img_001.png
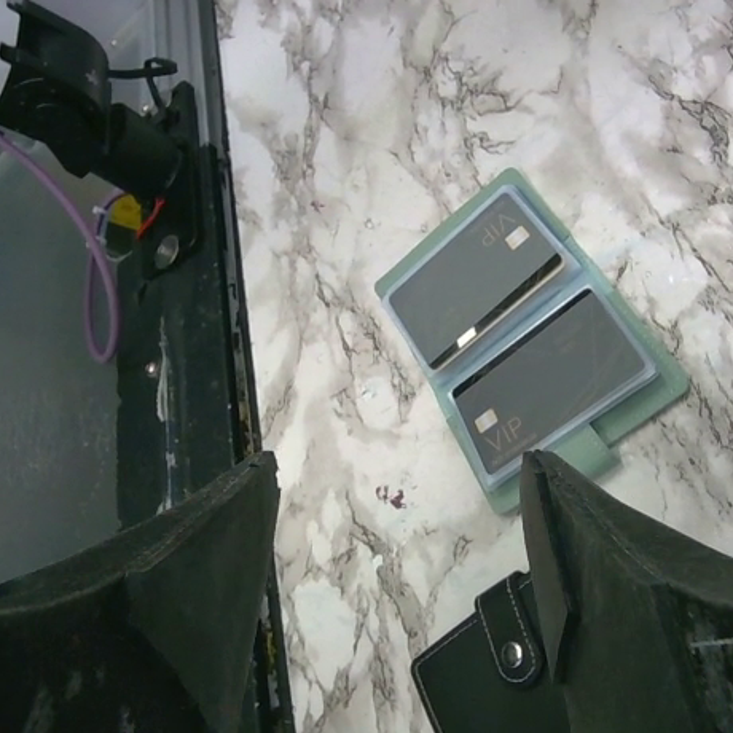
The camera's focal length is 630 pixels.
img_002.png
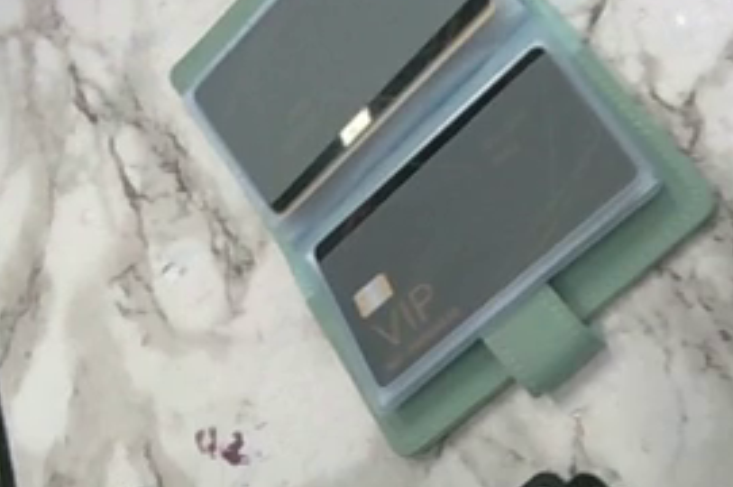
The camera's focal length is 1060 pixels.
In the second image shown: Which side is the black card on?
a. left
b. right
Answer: b
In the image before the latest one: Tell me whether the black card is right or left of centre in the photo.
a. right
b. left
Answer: a
